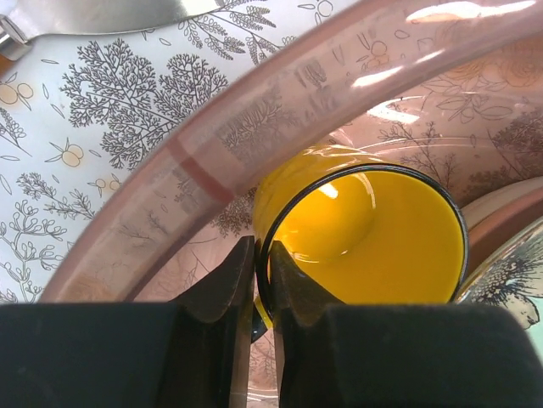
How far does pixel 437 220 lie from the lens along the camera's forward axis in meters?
0.143

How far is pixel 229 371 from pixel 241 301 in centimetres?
2.6

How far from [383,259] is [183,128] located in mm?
156

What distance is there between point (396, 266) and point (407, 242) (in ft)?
0.046

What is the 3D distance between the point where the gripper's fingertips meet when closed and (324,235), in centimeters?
6.9

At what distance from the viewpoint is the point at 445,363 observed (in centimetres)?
3.1

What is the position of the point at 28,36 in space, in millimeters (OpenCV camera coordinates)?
(-127, -91, 176)

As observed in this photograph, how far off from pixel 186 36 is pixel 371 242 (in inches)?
6.16

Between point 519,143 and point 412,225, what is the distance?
121mm

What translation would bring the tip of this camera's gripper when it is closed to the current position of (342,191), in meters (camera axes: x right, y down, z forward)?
(0.047, -0.027, 0.047)

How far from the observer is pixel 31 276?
0.237m

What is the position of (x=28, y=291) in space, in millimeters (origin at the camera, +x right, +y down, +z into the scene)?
(-174, 62, 242)

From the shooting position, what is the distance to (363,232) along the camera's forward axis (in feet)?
0.653

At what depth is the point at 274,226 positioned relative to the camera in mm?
123

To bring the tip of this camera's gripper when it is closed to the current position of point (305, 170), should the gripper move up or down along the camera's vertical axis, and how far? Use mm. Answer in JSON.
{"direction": "up", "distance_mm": 34}

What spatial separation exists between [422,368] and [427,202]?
4.91 inches

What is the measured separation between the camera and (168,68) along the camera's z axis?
18.9 centimetres

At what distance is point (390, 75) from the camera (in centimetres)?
4.7

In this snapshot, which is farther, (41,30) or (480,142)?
(480,142)

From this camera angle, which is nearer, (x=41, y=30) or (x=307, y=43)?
(x=307, y=43)

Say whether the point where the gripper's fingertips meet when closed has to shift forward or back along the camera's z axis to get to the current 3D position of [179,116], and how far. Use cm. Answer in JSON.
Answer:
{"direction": "forward", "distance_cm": 5.0}

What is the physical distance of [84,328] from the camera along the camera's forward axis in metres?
0.033

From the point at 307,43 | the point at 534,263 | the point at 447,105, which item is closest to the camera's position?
the point at 307,43

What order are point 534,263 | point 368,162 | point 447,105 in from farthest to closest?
point 447,105 > point 534,263 > point 368,162

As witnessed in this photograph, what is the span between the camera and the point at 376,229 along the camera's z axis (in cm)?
19.0

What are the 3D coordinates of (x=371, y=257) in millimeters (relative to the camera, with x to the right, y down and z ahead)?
(60, 28, 188)

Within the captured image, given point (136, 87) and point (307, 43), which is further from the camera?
point (136, 87)
